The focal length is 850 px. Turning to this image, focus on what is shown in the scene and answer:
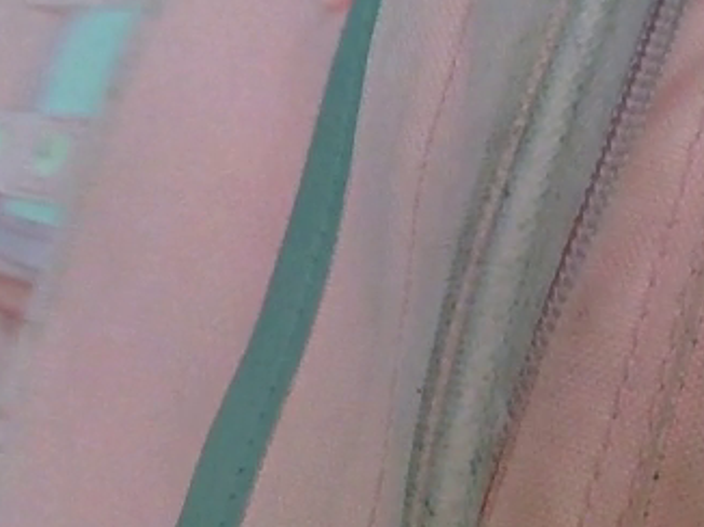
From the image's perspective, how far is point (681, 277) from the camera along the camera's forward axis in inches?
3.74

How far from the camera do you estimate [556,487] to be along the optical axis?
0.09 m

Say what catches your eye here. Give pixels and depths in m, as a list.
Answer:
- backpack [694,230]: 0.096 m

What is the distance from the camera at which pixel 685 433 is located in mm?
92

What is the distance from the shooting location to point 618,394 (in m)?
0.09

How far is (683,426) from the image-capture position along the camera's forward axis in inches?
3.63

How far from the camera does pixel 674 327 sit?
9.4cm

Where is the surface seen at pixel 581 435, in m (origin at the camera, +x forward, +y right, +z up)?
(0.092, 0.025, -0.019)

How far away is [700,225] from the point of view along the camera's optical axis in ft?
0.32

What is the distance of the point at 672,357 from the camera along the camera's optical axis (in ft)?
0.31
